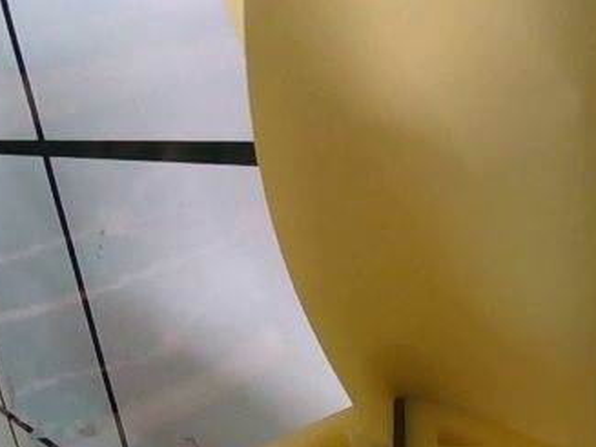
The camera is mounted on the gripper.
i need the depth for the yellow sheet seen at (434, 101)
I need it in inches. Looks like 3.1 in.
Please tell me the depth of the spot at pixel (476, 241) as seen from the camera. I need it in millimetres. About 81 mm.
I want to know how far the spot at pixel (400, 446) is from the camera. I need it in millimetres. I'd say 81 mm.
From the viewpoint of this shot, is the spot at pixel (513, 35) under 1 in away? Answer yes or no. no
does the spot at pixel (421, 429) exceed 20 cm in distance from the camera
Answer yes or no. no
